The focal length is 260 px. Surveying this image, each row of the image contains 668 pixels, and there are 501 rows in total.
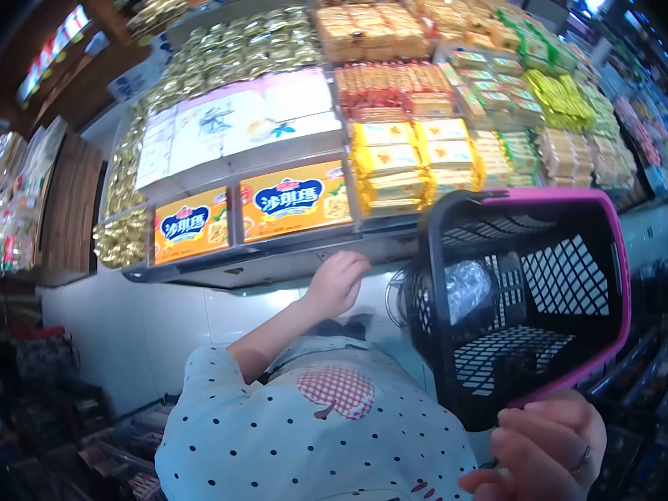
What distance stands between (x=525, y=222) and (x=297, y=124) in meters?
0.58

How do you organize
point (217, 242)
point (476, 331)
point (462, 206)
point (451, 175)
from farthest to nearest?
point (476, 331) → point (217, 242) → point (451, 175) → point (462, 206)

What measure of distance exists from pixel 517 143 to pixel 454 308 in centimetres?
55.4

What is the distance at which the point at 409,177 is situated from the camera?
51.7 cm

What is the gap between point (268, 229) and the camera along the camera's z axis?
0.60 m

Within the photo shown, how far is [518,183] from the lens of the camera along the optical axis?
62.2 cm

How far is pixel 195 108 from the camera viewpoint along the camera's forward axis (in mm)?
586

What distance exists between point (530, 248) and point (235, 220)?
0.92m

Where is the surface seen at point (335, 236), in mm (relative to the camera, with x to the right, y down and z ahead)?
(3, -39, 712)

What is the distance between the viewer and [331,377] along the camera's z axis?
22.1 cm

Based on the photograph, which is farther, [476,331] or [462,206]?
[476,331]

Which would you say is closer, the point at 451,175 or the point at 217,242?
the point at 451,175

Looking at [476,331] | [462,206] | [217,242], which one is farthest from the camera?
[476,331]

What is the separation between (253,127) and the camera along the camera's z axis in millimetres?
558

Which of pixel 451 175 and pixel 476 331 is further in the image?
pixel 476 331

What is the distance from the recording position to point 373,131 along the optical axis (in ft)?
1.66

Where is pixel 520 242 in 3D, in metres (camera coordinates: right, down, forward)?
(0.643, -0.036, 0.719)

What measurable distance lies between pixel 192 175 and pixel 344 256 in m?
0.49

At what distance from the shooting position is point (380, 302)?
1390mm

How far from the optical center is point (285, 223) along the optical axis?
0.60 metres

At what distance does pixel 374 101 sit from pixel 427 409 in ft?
2.06

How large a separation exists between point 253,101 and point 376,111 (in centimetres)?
32.1

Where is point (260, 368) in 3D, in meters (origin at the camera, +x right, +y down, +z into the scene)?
(-0.113, 0.180, 0.355)
